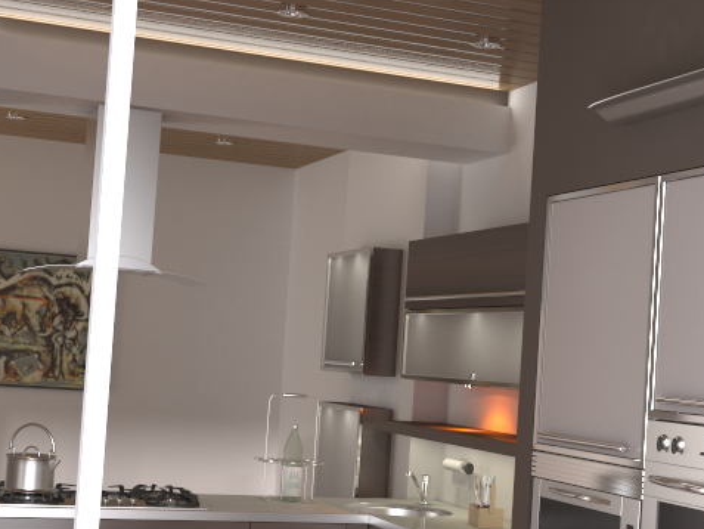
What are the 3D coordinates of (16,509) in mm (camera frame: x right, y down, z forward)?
(-1214, 885, 4716)

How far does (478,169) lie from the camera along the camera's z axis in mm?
5825

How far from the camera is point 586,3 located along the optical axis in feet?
12.7

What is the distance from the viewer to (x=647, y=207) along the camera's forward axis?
137 inches

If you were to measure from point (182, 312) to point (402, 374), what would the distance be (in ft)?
8.92

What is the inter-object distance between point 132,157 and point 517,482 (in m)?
2.05

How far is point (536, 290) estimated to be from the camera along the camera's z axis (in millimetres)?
3983

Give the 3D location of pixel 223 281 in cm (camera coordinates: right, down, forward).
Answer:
(-80, 11, 814)

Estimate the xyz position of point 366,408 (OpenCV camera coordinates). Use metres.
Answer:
(0.07, 0.67, 6.07)

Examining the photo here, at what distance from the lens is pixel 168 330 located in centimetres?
801

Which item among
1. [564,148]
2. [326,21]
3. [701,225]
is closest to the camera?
[701,225]

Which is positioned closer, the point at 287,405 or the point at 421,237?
the point at 421,237

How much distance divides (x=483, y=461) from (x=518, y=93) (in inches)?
61.4

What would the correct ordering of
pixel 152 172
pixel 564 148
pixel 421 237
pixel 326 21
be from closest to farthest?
pixel 564 148 → pixel 326 21 → pixel 152 172 → pixel 421 237

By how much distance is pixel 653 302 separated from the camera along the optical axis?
340cm

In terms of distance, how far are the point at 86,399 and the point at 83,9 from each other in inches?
135

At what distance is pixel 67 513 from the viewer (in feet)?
15.7

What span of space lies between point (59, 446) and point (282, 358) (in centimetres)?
148

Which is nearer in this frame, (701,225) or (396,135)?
(701,225)

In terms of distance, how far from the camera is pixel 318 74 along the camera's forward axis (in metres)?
5.32

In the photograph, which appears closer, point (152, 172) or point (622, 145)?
point (622, 145)

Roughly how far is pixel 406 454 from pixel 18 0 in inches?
103

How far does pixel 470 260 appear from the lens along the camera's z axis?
5.10 meters
